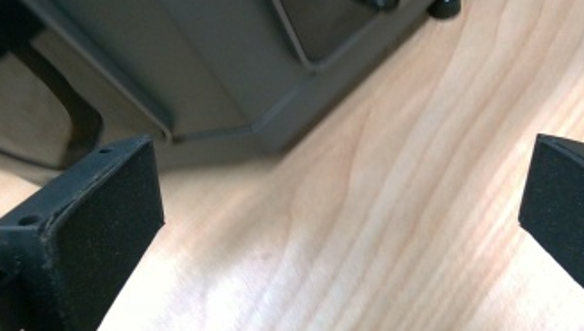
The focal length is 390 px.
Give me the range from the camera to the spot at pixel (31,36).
The z-distance from the camera to the spot at pixel (31,36) is 4.2 inches.
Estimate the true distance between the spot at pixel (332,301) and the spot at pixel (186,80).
Between the spot at pixel (332,301) and the spot at pixel (186,80), the distance is 3.9 inches.
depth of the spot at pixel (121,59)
From where the picture was taken, the spot at pixel (121,59) is about 4.8 inches away.
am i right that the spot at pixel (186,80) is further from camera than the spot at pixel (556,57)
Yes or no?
No
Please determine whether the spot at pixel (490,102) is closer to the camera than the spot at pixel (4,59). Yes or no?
No
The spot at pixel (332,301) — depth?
The distance from the camera to the spot at pixel (332,301) is 5.9 inches.
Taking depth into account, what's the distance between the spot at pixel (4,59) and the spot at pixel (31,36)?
The spot at pixel (4,59) and the spot at pixel (31,36) are 0.4 inches apart.
